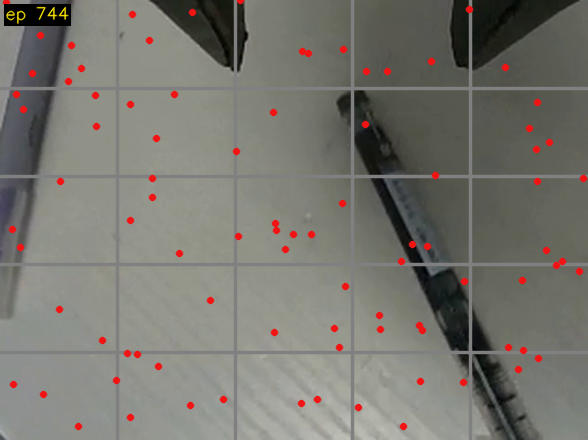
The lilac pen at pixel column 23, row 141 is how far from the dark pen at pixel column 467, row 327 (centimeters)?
About 14.3 cm.
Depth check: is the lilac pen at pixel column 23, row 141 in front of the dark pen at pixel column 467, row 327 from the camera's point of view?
No.
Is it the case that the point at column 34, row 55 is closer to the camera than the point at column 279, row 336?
No.
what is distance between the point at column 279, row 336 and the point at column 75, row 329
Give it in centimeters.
About 6.0 cm.
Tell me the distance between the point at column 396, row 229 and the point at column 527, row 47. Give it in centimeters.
About 6.6 cm.
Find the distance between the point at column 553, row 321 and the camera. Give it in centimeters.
About 18.6 cm.
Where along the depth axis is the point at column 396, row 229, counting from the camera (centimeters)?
About 19.9 cm.
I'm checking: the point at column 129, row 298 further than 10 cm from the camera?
Yes.
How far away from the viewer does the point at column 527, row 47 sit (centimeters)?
About 20.6 cm.
